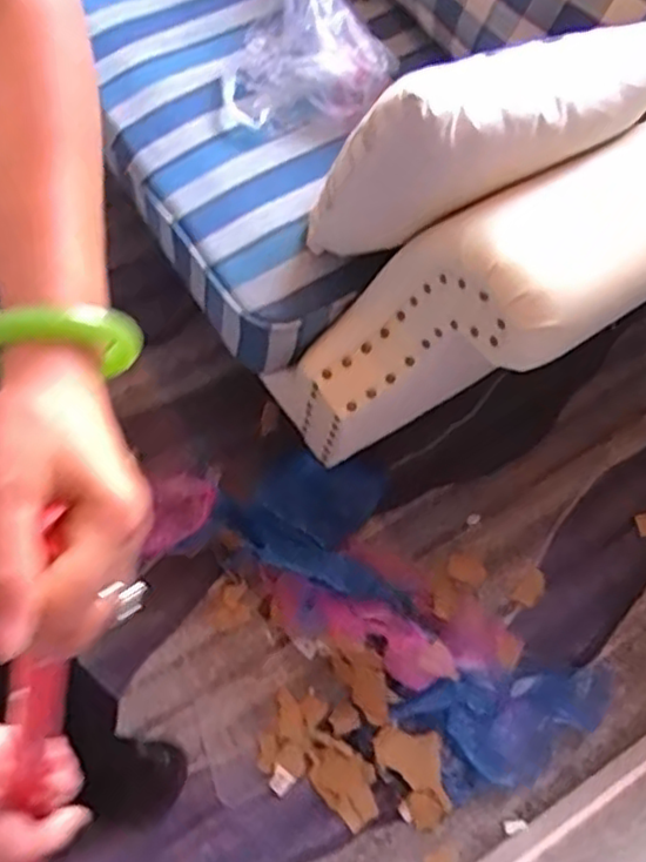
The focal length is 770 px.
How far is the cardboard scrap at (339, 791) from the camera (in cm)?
115.1
